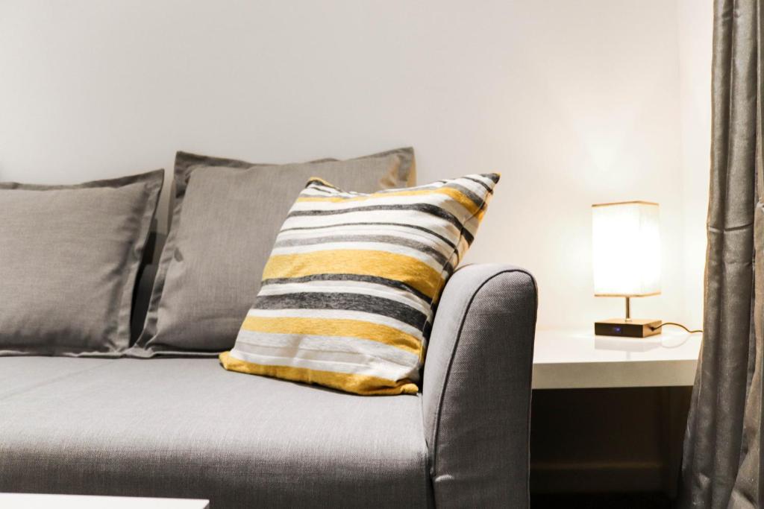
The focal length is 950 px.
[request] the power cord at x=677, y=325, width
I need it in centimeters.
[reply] 0.7 centimeters
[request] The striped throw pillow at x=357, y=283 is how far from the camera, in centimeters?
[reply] 168.1 centimeters
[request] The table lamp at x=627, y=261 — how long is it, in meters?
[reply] 0.286 meters
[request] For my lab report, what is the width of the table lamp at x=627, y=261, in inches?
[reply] 5.6 inches
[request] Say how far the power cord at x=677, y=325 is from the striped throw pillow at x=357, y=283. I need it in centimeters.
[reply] 82.7 centimeters
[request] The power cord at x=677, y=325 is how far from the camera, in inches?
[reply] 83.2 inches
